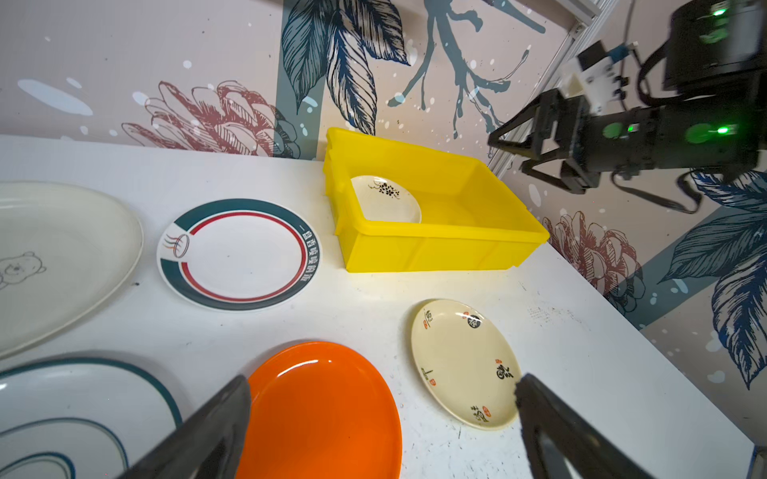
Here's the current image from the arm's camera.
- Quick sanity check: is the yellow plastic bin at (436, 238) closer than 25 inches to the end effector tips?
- yes
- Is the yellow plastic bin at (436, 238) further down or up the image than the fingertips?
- up
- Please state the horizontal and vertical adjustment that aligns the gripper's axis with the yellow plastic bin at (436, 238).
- right 3.2 inches, then down 3.6 inches
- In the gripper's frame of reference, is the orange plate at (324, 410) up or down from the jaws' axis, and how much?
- down 6.6 inches
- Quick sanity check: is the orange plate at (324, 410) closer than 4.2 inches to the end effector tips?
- no
